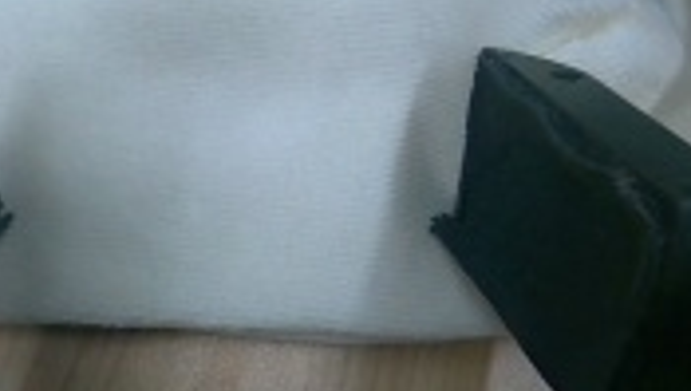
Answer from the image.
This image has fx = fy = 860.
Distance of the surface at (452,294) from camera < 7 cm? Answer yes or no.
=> No
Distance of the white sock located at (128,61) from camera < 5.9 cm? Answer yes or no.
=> No
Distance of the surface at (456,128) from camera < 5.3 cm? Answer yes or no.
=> No
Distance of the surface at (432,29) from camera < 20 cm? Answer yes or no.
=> Yes
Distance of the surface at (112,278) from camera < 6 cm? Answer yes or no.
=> No
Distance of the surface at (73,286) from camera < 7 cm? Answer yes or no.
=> No
